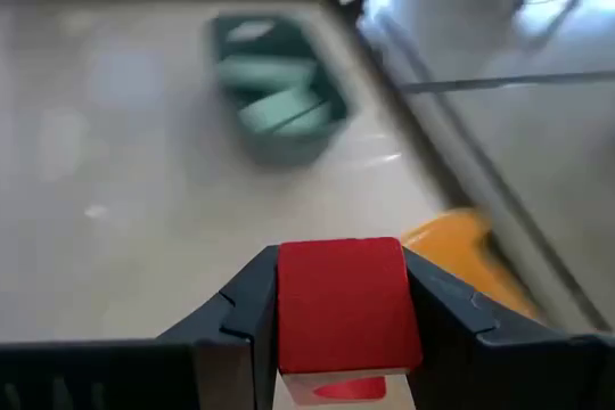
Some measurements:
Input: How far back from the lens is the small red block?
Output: The depth is 79 mm.
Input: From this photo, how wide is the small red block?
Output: I'd estimate 29 mm.
